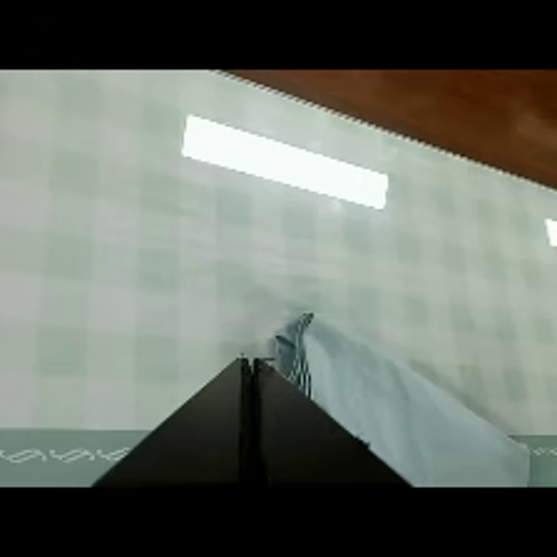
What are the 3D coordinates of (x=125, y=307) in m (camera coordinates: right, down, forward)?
(-0.111, 0.016, 0.495)

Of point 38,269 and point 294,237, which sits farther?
point 294,237

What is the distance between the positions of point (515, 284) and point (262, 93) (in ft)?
1.368

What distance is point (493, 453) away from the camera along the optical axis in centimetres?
66.4

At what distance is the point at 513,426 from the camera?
69.7 centimetres

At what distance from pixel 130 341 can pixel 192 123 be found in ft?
0.769

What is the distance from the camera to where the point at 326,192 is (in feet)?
2.157

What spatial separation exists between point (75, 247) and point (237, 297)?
15.2 cm

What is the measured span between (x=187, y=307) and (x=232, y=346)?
5.4cm

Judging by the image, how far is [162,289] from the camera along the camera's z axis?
1.700 ft

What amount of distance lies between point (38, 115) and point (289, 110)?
0.277 metres

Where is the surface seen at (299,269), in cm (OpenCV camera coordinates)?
(4.0, -1.8, 60.4)

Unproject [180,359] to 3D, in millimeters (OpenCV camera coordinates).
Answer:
(-67, 60, 506)

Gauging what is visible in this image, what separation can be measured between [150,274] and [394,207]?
12.96 inches

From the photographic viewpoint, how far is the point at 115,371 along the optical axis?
1.555ft

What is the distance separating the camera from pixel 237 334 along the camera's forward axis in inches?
21.39

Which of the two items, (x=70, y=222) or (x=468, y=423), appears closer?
(x=70, y=222)

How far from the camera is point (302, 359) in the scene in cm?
56.8

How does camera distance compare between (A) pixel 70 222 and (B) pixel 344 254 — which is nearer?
(A) pixel 70 222

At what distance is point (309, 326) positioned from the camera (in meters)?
0.588

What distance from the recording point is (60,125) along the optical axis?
1.691 ft
